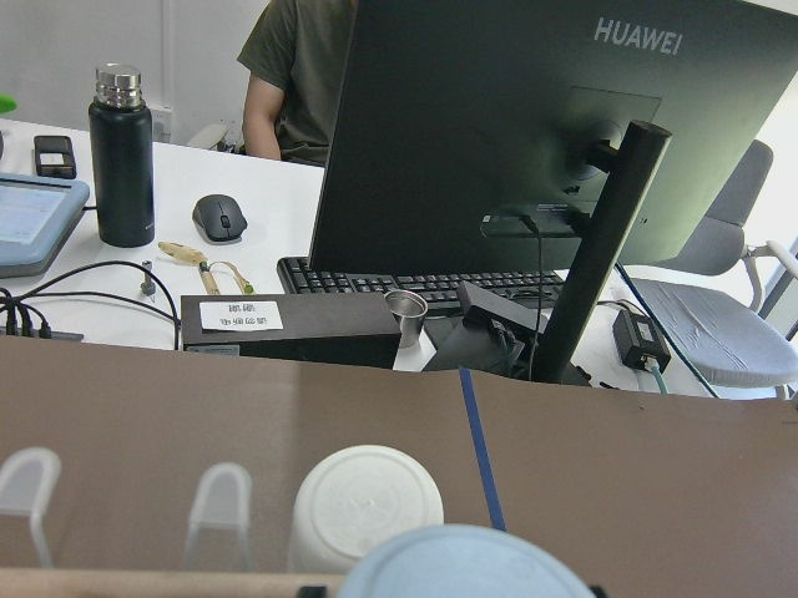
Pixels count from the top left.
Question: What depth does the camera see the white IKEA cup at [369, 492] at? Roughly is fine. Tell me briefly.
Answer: It's 23 cm away.

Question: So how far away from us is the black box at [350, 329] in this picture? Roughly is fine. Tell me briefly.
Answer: About 62 cm from the camera.

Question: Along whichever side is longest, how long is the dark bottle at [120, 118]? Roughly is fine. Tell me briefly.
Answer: Estimated 23 cm.

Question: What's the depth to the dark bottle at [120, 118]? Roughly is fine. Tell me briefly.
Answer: Roughly 68 cm.

